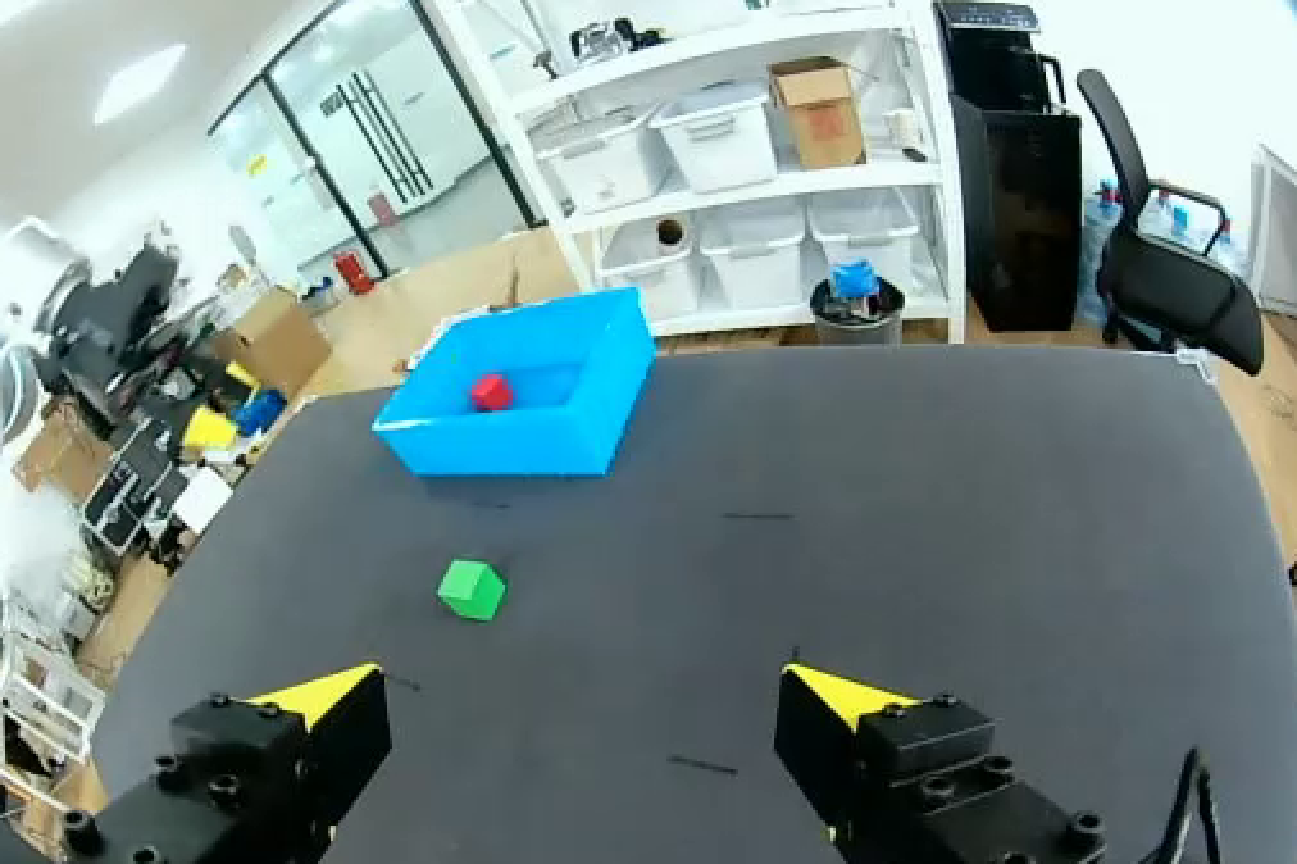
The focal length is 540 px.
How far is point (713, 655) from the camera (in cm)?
28.7
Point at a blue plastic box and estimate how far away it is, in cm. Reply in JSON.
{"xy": [570, 426], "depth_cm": 38.3}
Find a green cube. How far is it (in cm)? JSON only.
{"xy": [472, 590], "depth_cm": 34.9}
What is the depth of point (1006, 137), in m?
0.881
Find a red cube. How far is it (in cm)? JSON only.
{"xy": [490, 393], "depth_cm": 51.1}
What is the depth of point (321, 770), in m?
0.071
